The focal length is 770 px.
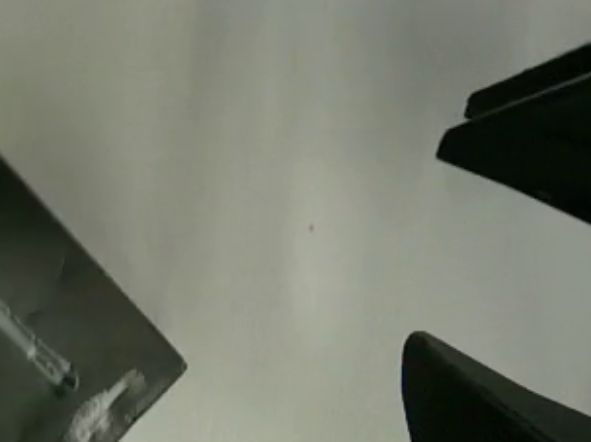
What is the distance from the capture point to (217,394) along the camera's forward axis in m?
0.42

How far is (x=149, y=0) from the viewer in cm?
39.5

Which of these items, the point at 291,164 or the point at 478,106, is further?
the point at 291,164

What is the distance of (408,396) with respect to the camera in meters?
0.15

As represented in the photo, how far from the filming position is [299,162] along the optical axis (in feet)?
1.47

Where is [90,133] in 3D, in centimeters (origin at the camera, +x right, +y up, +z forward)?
(-10.4, 4.5, 38.0)

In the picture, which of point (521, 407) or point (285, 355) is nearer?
point (521, 407)

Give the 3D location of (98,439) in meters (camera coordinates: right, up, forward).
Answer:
(-0.088, -0.098, 0.329)

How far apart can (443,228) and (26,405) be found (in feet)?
0.96

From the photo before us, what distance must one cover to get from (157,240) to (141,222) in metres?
0.01

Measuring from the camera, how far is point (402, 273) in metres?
0.49

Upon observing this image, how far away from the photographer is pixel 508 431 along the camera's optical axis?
103mm

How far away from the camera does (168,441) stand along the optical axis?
0.41 m

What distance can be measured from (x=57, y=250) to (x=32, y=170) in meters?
0.06

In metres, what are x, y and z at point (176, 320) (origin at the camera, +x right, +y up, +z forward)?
(-0.065, -0.054, 0.408)

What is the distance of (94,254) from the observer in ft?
1.25

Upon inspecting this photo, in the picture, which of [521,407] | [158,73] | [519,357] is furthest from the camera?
[519,357]

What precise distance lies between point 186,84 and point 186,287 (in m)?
0.11

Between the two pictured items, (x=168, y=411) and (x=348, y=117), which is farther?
(x=348, y=117)

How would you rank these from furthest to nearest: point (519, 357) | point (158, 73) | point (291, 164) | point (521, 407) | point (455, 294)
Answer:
point (519, 357)
point (455, 294)
point (291, 164)
point (158, 73)
point (521, 407)

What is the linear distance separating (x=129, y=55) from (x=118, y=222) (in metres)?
0.09

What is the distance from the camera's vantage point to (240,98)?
425 mm

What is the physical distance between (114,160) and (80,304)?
0.09 metres
